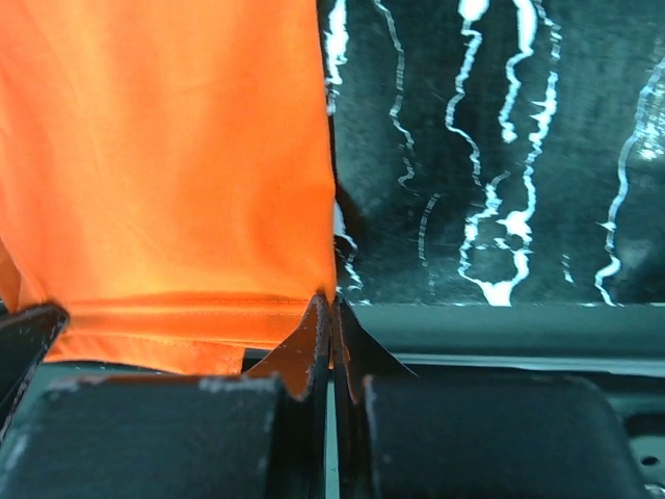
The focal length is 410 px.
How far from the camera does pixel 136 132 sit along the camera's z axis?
142 mm

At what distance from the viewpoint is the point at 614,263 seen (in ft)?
0.457

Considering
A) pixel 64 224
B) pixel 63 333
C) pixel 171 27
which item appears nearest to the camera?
pixel 171 27

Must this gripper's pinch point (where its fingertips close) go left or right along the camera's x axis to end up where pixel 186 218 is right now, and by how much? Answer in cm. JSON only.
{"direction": "left", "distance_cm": 5.4}

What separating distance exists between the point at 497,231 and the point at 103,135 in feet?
0.476

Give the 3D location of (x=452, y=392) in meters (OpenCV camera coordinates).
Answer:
(0.009, 0.011, 0.033)

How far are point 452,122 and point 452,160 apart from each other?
0.012 meters

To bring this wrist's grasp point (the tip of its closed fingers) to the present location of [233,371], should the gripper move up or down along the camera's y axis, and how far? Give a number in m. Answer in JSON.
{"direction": "down", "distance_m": 0.031}

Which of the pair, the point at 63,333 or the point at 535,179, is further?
the point at 63,333

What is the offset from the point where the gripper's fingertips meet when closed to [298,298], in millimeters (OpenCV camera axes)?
(-13, -2, 5)

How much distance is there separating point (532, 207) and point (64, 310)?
0.670 ft

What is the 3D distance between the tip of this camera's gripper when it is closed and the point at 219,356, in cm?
6.0

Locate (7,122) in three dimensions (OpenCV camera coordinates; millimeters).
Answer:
(-125, -50, 152)

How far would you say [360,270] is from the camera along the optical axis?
0.163 meters

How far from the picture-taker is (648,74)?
11.3 cm

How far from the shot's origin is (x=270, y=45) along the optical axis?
4.83 inches

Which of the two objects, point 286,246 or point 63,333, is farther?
point 63,333

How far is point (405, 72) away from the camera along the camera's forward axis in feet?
0.412

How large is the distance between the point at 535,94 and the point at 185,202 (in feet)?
0.399

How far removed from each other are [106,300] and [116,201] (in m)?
0.052

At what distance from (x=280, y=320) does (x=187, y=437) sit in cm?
12.9

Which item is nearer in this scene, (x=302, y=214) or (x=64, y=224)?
(x=302, y=214)

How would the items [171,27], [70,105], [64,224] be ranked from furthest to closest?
[64,224] → [70,105] → [171,27]

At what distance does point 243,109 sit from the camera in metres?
0.130

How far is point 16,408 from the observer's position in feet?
0.574

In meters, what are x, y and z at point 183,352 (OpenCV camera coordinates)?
(-0.068, 0.044, 0.180)

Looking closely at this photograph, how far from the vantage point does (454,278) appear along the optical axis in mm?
155
